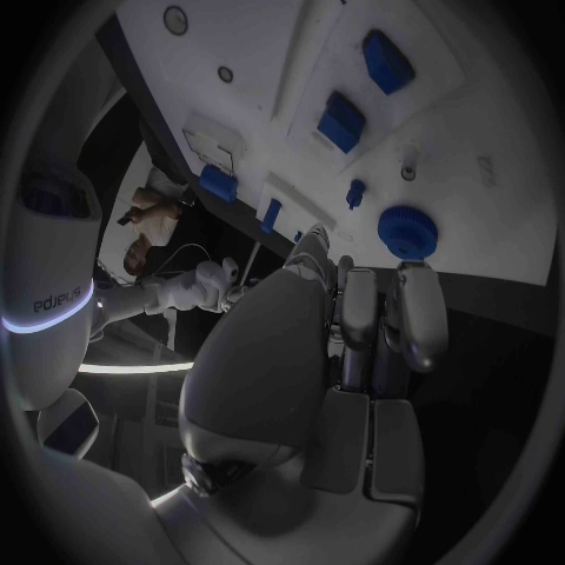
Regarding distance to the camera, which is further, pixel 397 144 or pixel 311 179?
pixel 311 179

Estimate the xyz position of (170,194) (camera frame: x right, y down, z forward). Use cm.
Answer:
(-97.2, -60.5, 106.7)

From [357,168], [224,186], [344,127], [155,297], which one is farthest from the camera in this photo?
[155,297]

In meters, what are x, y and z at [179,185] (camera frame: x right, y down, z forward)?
(-0.893, -0.670, 1.084)

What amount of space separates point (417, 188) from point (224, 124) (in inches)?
6.82

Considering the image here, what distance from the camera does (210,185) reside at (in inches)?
8.31

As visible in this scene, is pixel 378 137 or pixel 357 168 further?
pixel 357 168

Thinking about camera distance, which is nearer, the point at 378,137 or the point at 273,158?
the point at 378,137

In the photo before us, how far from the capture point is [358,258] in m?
0.23

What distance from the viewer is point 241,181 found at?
0.22m

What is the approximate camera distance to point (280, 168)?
5.82 inches

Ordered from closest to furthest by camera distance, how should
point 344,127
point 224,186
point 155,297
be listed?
point 344,127
point 224,186
point 155,297

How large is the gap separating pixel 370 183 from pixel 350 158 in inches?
1.02

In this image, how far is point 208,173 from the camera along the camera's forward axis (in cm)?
20.3

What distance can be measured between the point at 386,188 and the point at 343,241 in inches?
4.65

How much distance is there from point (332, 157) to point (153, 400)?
2.76 meters

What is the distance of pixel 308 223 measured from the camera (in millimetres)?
197

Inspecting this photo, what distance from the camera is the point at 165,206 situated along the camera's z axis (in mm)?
964

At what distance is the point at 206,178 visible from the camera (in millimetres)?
206

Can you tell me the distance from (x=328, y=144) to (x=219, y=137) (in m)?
0.11

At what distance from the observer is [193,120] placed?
0.12m

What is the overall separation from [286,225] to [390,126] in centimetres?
19.5

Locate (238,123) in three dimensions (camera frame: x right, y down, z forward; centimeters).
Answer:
(-4.1, -11.6, 11.2)
